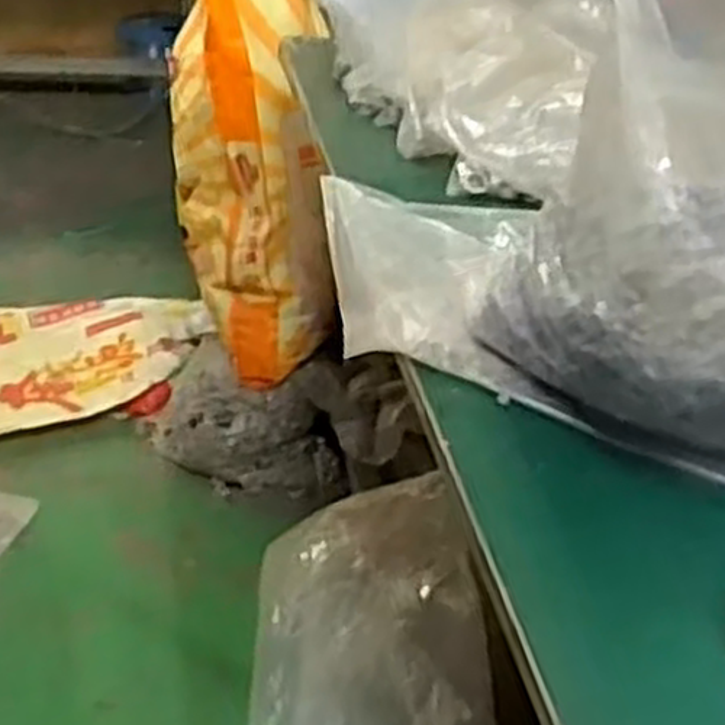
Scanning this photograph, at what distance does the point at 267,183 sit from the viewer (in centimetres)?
169.2

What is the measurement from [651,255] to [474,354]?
19.4cm

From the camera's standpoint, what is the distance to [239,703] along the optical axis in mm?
1518

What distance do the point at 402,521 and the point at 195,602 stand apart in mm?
329

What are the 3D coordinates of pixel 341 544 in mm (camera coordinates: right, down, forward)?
(-29, 240, 1539)

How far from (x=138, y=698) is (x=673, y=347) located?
93.9 cm

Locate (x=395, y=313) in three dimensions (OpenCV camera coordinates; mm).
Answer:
(26, -40, 909)

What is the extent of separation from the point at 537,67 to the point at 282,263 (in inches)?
23.98

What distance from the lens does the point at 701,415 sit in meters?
0.767

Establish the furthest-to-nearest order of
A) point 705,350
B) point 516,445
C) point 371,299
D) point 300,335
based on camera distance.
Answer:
point 300,335 > point 371,299 > point 516,445 > point 705,350

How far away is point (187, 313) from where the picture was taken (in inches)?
81.63

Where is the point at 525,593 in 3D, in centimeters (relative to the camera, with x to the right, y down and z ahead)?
(9.8, 13.7, 70.0)

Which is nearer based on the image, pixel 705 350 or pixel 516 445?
pixel 705 350

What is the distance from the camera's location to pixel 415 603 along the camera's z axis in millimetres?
1423

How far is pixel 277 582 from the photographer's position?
1.576m

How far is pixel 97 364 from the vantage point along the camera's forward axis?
77.25 inches

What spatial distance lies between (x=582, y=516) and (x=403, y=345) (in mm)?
207

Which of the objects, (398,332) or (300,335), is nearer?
(398,332)

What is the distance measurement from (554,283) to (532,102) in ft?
1.567

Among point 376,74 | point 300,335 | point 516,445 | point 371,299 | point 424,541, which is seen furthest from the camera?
point 300,335

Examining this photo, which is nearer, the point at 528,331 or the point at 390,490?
the point at 528,331

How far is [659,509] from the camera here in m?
0.761

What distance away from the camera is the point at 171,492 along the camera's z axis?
1871mm
